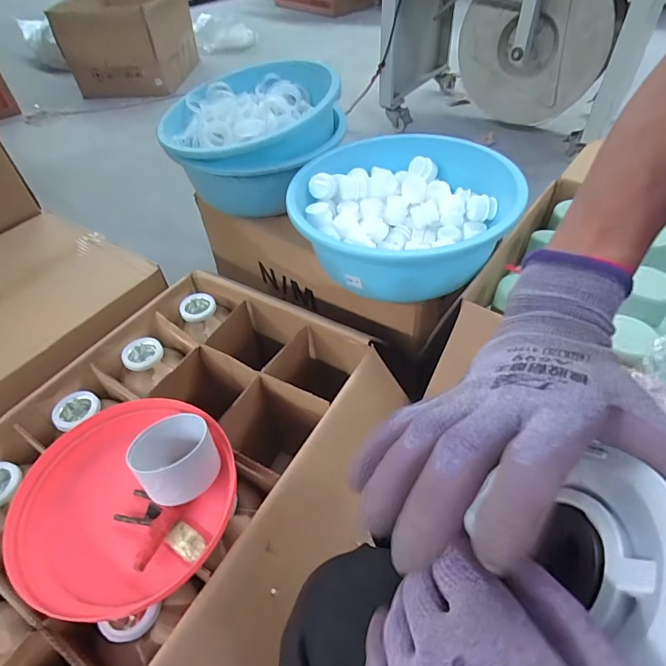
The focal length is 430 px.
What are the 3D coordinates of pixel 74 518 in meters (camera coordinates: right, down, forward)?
(-0.277, 0.198, 0.464)

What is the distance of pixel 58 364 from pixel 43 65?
2248 mm

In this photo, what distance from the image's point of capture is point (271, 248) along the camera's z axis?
2.826ft

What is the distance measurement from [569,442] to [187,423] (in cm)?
43.6

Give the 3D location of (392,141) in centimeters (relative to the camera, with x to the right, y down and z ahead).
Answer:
(10.8, -34.6, 78.2)

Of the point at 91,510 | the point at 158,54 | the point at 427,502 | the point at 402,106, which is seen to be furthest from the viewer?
the point at 158,54

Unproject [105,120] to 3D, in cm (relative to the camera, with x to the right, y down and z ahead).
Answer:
(-88.6, -82.7, 168.5)

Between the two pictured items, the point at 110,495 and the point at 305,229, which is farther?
the point at 305,229

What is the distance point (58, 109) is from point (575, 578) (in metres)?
2.341

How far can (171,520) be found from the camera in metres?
0.459

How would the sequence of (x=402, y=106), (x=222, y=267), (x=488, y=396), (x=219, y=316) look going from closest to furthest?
1. (x=488, y=396)
2. (x=219, y=316)
3. (x=222, y=267)
4. (x=402, y=106)

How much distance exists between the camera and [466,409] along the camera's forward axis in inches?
7.75

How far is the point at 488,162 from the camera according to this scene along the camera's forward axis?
0.731 m

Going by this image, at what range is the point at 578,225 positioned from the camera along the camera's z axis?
249mm

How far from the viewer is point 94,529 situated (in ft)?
1.526

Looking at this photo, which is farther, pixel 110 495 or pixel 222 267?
pixel 222 267

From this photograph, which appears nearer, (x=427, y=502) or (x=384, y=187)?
(x=427, y=502)

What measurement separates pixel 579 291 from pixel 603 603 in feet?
0.478

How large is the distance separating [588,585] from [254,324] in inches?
26.28

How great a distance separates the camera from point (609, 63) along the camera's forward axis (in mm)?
1496

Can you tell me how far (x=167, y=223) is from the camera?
1245 mm

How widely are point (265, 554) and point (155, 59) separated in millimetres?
2188

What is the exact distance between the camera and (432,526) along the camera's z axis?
150 mm
